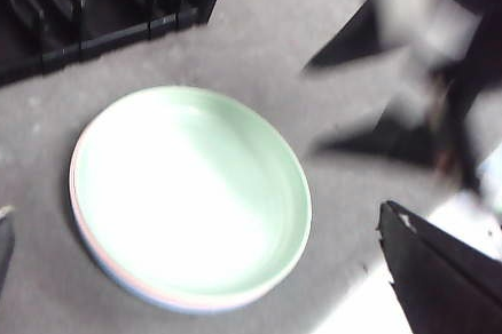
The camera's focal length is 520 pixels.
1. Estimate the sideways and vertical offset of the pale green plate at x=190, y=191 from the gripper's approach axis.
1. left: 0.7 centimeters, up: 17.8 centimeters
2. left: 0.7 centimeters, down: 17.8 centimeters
2
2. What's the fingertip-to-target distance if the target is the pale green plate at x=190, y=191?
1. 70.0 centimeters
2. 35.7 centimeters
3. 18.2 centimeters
2
